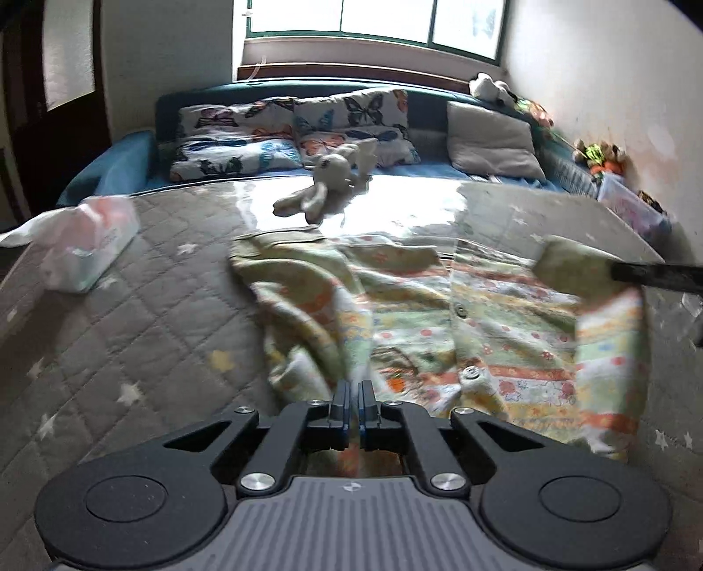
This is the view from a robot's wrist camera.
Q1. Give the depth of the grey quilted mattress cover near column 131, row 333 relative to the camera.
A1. I'd estimate 232 millimeters.

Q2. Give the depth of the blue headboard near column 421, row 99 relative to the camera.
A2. I'd estimate 1476 millimeters.

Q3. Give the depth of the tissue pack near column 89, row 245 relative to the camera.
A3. I'd estimate 254 millimeters.

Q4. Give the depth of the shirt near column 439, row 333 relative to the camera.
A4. I'd estimate 266 millimeters.

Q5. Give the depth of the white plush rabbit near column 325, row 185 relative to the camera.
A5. I'd estimate 399 millimeters.

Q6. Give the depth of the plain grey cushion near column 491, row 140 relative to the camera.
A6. I'd estimate 1563 millimeters.

